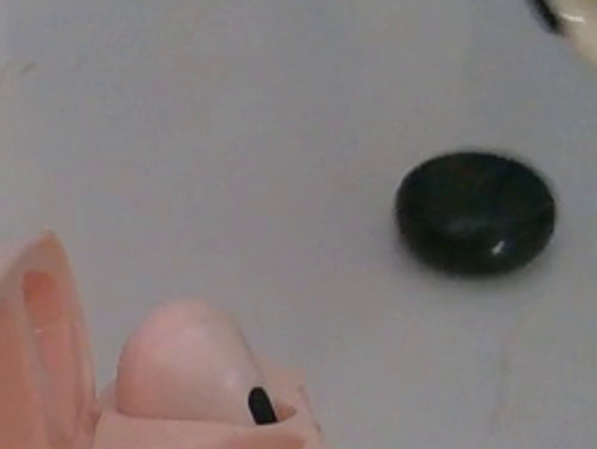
With y pointing up, when moving the mouse from the coin-sized black disc at <474, 211> to the pinkish earbud at <192, 364>, is the vertical offset negative or positive?
negative

Which way does the pinkish earbud at <192, 364> slide in the picture if it's pulled toward the coin-sized black disc at <474, 211>, left or right?
right

If this image were a map with north pointing up, which of the pinkish earbud at <192, 364> or the coin-sized black disc at <474, 211> would lie further north?
the coin-sized black disc

Dragging the pinkish earbud at <192, 364> to the right in the image: away from the centre or toward the centre?
toward the centre

Assuming grippers parked at each side edge of the image and the closer one picks things up, will the left gripper pick up the coin-sized black disc at <474, 211>?
no

